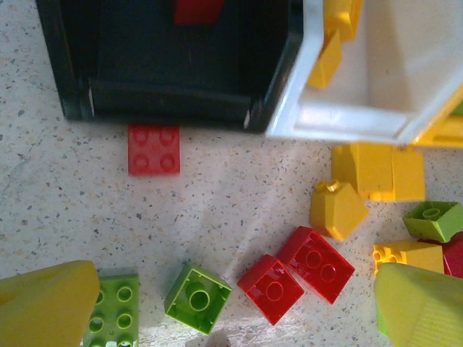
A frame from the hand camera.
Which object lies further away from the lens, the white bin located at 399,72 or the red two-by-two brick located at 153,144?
The white bin
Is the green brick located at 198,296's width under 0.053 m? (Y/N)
Y
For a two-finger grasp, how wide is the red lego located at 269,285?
0.036 m
